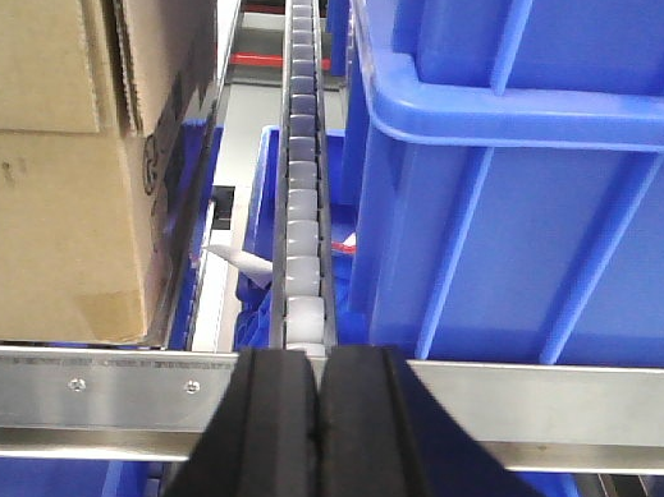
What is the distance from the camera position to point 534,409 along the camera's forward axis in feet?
1.18

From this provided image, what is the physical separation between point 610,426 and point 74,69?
0.33 metres

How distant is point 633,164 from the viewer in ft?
0.86

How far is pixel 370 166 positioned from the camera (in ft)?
0.98

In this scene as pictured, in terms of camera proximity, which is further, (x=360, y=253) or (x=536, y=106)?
(x=360, y=253)

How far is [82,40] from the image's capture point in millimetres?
212

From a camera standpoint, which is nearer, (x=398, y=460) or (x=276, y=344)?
(x=398, y=460)

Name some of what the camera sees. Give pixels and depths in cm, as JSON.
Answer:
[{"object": "box", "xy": [30, 148], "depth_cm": 24.5}, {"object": "rail", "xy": [67, 397], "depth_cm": 35.1}, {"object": "roller track", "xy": [303, 188], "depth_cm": 49.7}, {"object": "tall blue bin", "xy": [540, 162], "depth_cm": 26.3}]

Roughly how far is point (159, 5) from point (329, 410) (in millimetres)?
234

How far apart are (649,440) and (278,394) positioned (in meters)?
0.34

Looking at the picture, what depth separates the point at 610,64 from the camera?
0.782 feet

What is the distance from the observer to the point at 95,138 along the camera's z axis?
0.803 feet

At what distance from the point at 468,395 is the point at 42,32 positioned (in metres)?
0.27

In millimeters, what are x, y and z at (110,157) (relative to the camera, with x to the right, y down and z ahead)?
(-90, -37, 253)

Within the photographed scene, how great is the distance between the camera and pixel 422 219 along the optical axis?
0.927ft

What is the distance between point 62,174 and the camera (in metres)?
0.26

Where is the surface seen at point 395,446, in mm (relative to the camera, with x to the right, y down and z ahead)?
(8, 26, 85)

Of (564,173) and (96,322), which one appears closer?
(564,173)
